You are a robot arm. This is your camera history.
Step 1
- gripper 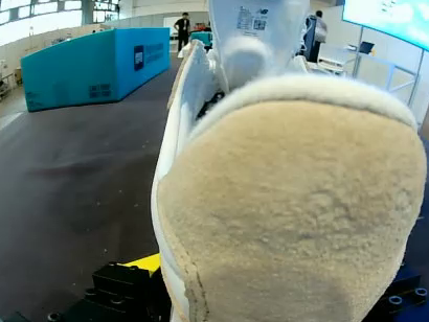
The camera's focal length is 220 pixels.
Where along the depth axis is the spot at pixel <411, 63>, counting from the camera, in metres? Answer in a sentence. The spot at pixel <411, 63> sits 1.97 m from the camera.
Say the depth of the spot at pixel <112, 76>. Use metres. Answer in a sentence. The spot at pixel <112, 76> appears at a camera distance of 0.36 m.
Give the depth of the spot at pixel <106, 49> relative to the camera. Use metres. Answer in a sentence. The estimated depth of the spot at pixel <106, 49> from the camera is 0.33 m.
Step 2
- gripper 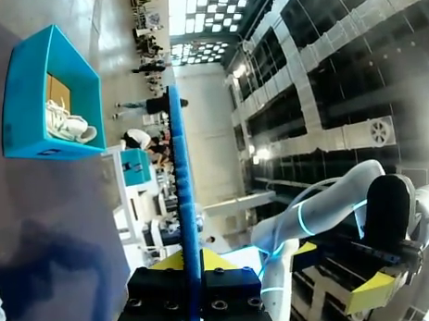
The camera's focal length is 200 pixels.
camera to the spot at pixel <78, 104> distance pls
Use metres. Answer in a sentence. The spot at pixel <78, 104> is at a depth of 0.59 m.
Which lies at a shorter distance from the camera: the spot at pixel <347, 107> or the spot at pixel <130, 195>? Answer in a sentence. The spot at pixel <347, 107> and the spot at pixel <130, 195> differ in depth, and the closer of them is the spot at pixel <130, 195>.
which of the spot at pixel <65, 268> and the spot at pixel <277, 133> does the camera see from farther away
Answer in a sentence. When the spot at pixel <65, 268> and the spot at pixel <277, 133> are compared by camera distance, the farther is the spot at pixel <277, 133>.
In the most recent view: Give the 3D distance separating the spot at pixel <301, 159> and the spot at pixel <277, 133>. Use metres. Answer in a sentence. distance from the spot at pixel <301, 159> to the spot at pixel <277, 133> is roughly 1.58 m
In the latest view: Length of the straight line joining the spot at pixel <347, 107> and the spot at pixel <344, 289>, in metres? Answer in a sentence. The spot at pixel <347, 107> and the spot at pixel <344, 289> sit about 5.79 m from each other.
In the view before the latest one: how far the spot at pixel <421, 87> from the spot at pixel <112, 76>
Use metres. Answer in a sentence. The distance from the spot at pixel <421, 87> to the spot at pixel <112, 76> is 3.61 m.
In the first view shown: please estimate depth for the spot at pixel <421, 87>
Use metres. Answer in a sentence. The spot at pixel <421, 87> has a depth from the camera of 1.98 m.
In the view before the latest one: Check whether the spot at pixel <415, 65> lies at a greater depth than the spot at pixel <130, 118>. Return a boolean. true
